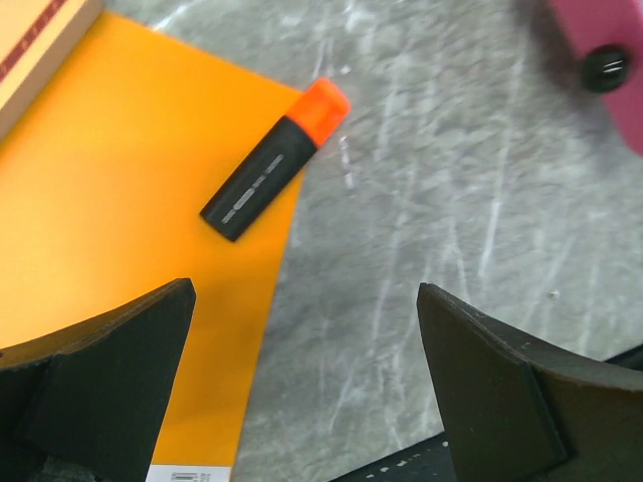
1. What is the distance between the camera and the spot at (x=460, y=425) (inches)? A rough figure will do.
Approx. 4 in
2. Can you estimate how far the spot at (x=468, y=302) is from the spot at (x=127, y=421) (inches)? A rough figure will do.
Approx. 10 in
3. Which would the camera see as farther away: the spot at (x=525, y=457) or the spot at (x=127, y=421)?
The spot at (x=127, y=421)
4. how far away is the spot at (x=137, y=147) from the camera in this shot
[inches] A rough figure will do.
Approx. 8 in
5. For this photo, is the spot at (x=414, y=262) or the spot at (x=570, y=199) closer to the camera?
The spot at (x=414, y=262)
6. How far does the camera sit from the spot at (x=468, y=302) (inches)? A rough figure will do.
Approx. 11 in
